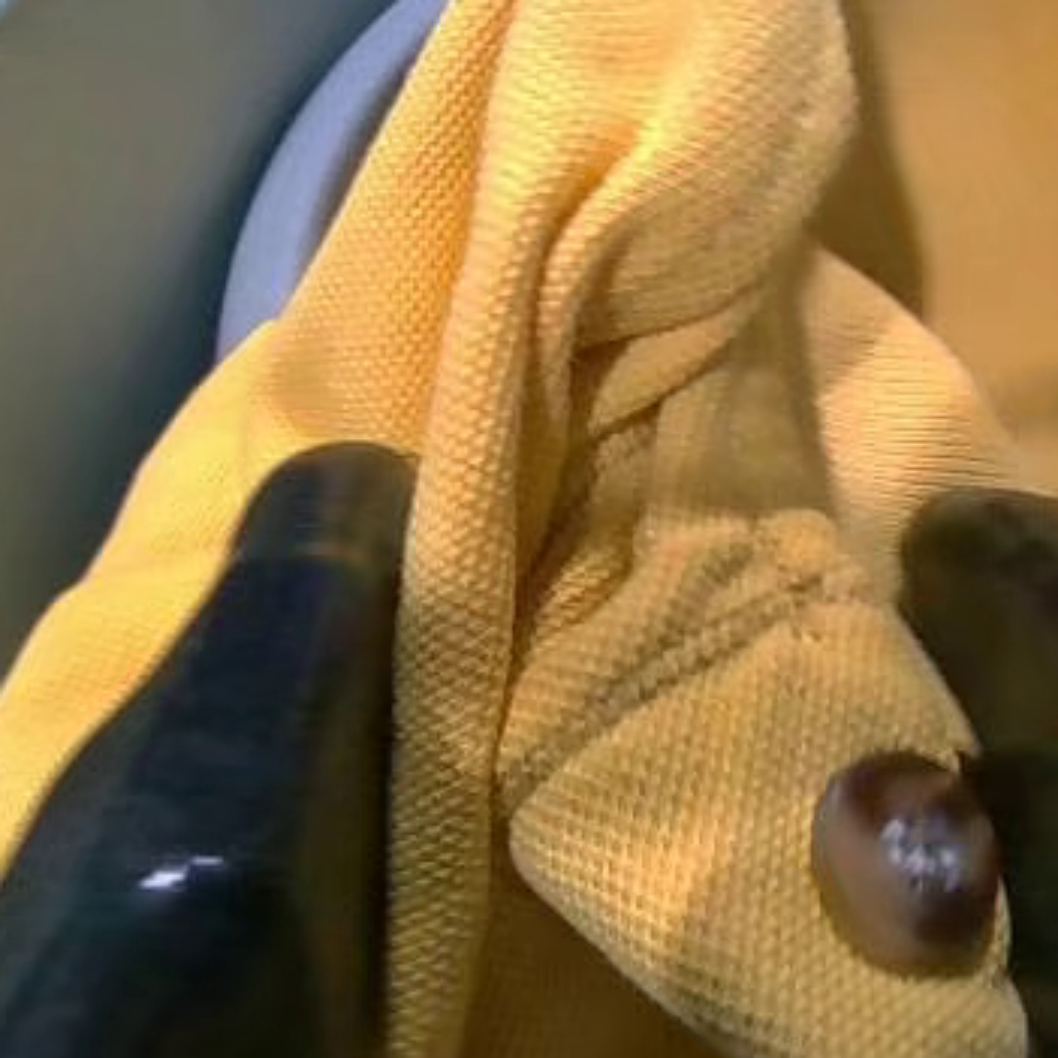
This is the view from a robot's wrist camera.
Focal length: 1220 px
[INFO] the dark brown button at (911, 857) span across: 0.011 metres
